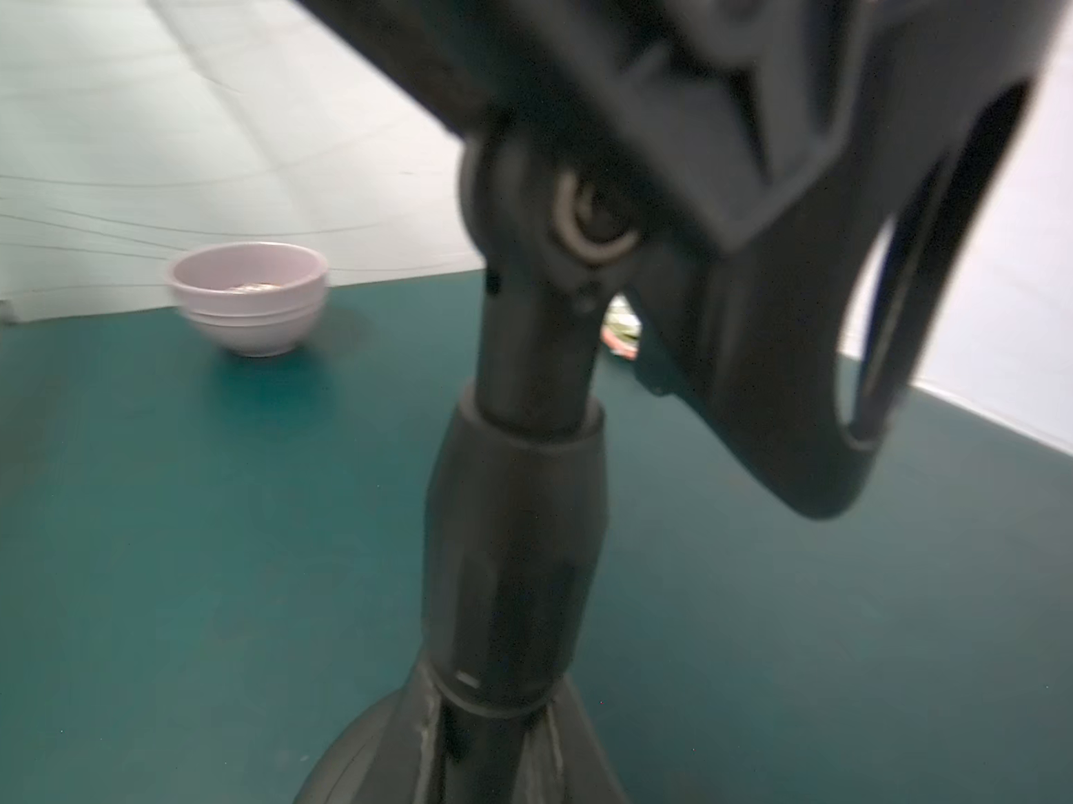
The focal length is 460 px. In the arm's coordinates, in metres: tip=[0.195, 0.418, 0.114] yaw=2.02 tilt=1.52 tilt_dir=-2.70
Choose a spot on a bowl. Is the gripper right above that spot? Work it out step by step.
Bowl: pixel (251, 260)
Going straight down, the gripper lands: below the picture
Gap right in the picture ≈ -0.212 m
Gap up in the picture ≈ 0.383 m
Picture right, in the arm's axes = (cos(yaw), sin(yaw)) = (cos(2.02), sin(2.02)) = (-0.434, 0.901)
Picture up, in the arm's axes = (-sin(yaw), cos(yaw)) = (-0.901, -0.434)
Move = gap right × picture right + gap up × picture up = -0.212 × (-0.434, 0.901) + 0.383 × (-0.901, -0.434) = (-0.253, -0.357) m
Goal = tip + move = (0.195, 0.418) + (-0.253, -0.357) = (-0.058, 0.061) m
Distance to move = √((-0.253)² + (-0.357)²) = 0.438 m
Lined up (within 0.02 m)? 0.438 ≥ 0.02, so no
